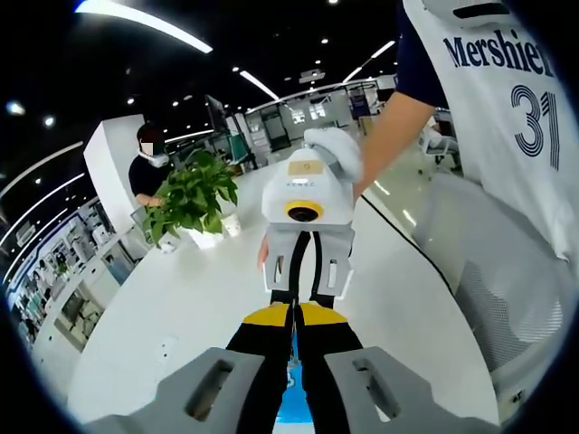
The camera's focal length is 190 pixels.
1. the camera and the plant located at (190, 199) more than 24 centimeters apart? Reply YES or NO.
YES
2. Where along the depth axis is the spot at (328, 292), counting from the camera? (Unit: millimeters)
155 millimeters
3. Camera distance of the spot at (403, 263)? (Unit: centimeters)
33.4 centimeters
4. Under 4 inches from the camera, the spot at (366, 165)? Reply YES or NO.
NO
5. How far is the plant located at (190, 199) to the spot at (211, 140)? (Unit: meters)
5.302 meters
